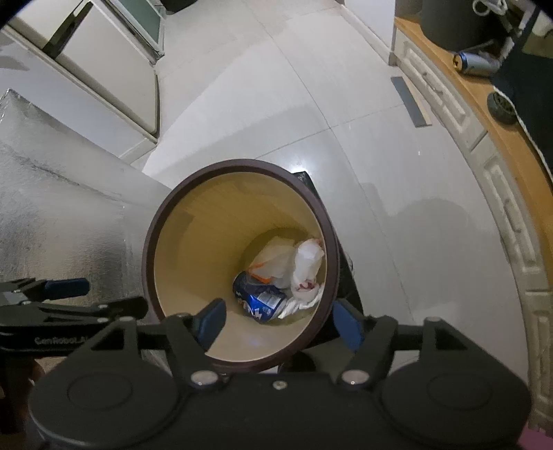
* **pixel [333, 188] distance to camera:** 794 millimetres.
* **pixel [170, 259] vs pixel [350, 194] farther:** Pixel [350, 194].
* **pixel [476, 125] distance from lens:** 532 millimetres.
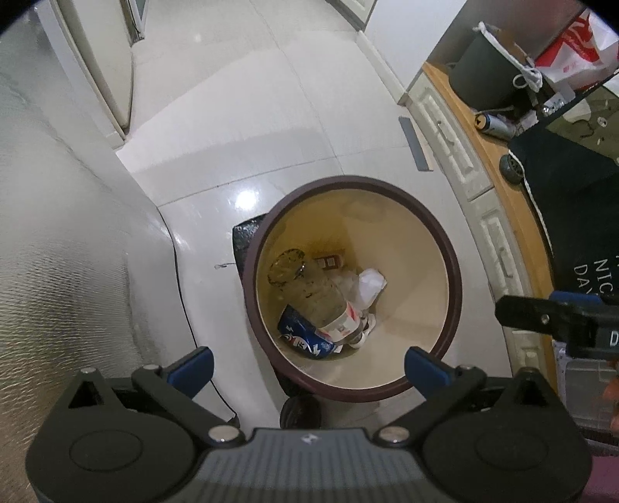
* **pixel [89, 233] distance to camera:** 280 millimetres.
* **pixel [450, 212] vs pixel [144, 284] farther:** Pixel [450, 212].
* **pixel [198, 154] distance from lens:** 815 millimetres.
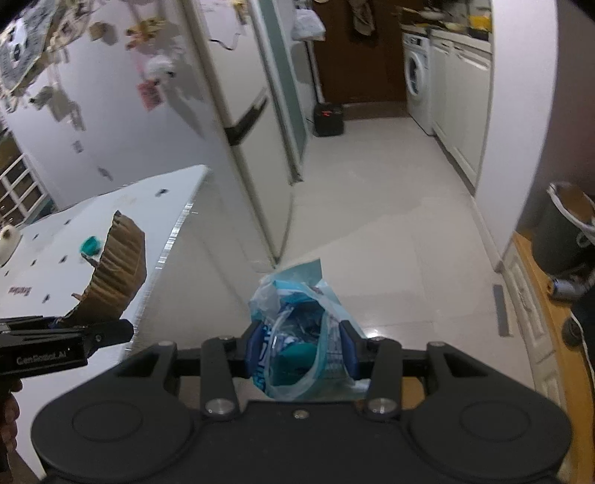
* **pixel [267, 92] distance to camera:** 1193 millimetres.
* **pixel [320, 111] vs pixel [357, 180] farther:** Pixel [320, 111].
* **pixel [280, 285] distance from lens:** 135 millimetres.
